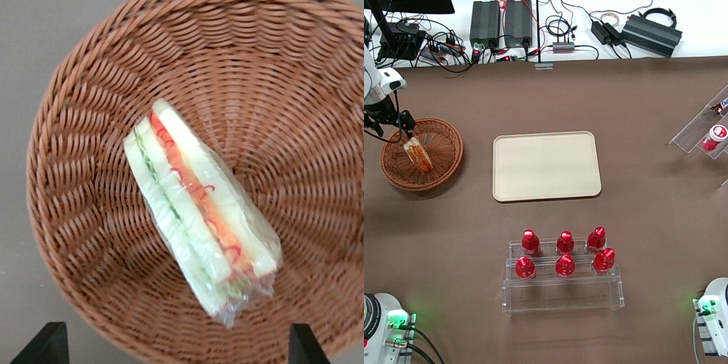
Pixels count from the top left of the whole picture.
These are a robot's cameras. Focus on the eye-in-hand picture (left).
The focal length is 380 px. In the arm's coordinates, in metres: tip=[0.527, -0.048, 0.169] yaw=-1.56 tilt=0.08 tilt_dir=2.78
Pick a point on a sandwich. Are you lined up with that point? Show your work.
Sandwich: at (196, 208)
Going straight down, the gripper lands at: (190, 279)
Error right in the image ≈ 0.003 m
Error up in the image ≈ 0.036 m
Image right, in the arm's axes = (cos(yaw), sin(yaw)) = (cos(-1.56), sin(-1.56)) = (0.011, -1.000)
Image up, in the arm's axes = (-sin(yaw), cos(yaw)) = (1.000, 0.011)
Move = error right × image right + error up × image up = 0.003 × (0.011, -1.000) + 0.036 × (1.000, 0.011) = (0.036, -0.003) m
New position = tip + move = (0.527, -0.048) + (0.036, -0.003) = (0.563, -0.051) m
Length of the move = √(0.036² + (-0.003)²) = 0.036 m
Lined up (within 0.02 m)? 0.036 ≥ 0.02, so no
